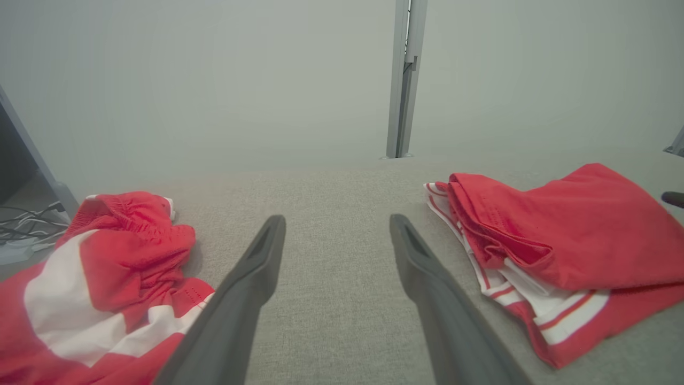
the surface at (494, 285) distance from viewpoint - 7.9 inches
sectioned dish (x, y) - can't see any sectioned dish
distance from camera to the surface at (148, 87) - 24.5 inches
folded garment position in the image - (577, 230)
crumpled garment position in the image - (106, 267)
